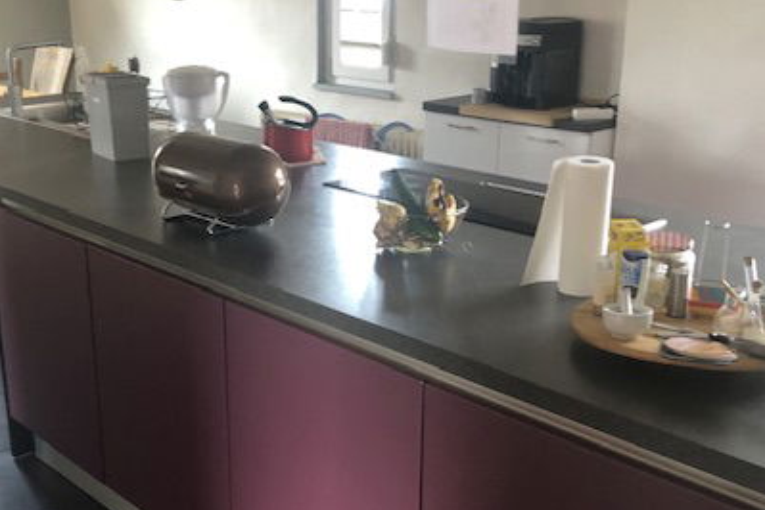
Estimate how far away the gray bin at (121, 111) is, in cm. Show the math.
Edge pixels: (117, 70), (117, 163)
Real size ≈ 31.1 cm
Size in pixels = 163 − 70 = 93 px
Focal length ≈ 990 px
Distance = focal length × real size ÷ size in pixels = 990 × 31.1 ÷ 93 = 331.1 cm
